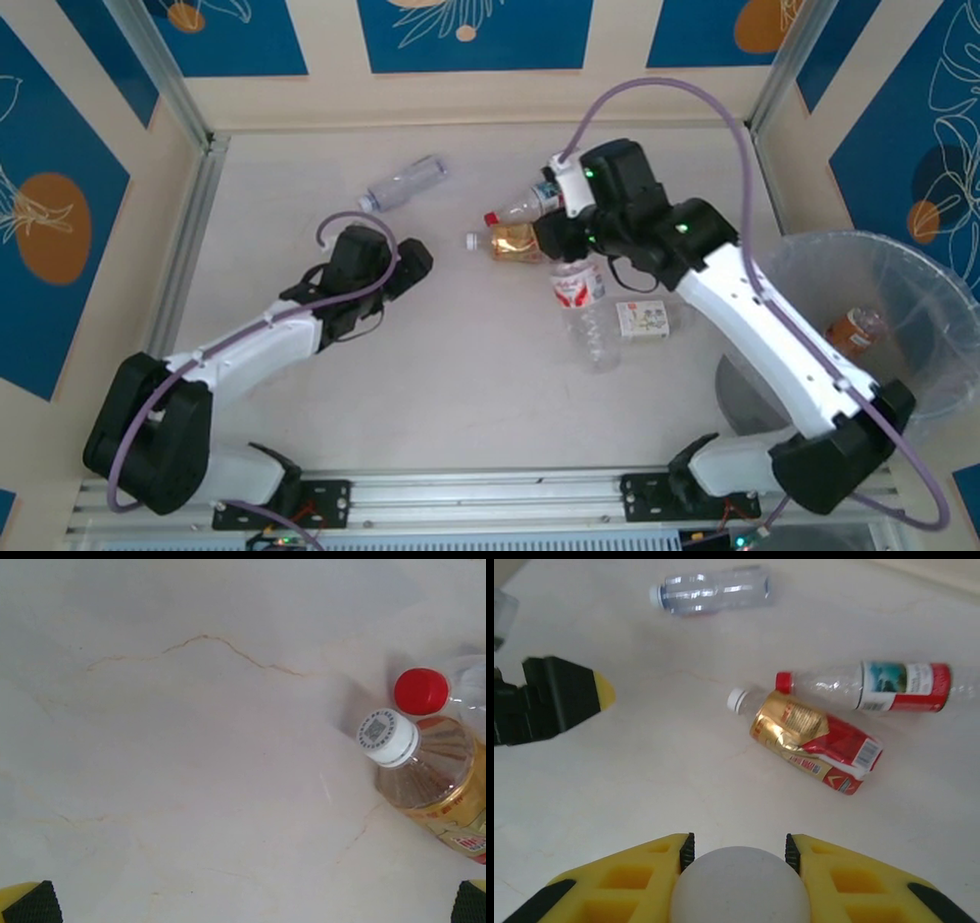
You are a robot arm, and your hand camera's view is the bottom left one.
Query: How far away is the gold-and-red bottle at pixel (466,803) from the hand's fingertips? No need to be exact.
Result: approx. 19 centimeters
